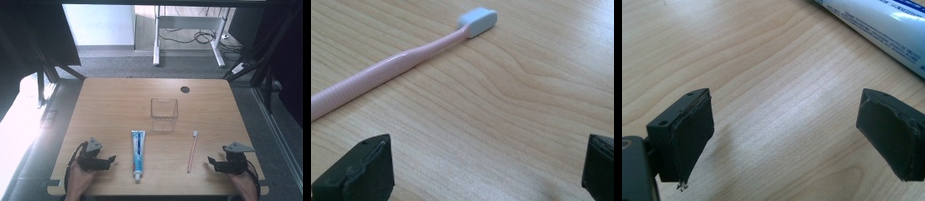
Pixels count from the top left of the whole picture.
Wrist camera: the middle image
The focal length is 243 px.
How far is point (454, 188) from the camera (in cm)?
11.8
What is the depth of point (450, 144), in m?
0.130
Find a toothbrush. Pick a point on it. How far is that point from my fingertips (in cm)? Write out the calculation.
Where the fingertips would meet: at (485, 146), depth ≈ 11.2 cm
Toothbrush: at (369, 69), depth ≈ 14.3 cm
Ahead = object depth - fingertip depth = 14.3 - 11.2 = 3.1 cm
Right of the fingertips ≈ -6.6 cm
Down from the fingertips ≈ -4.4 cm
Total distance = sqrt(ahead^2 + right^2 + down^2) = sqrt(3.1^2 + (-6.6)^2 + (-4.4)^2) = 8.5 cm
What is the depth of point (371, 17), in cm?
18.5
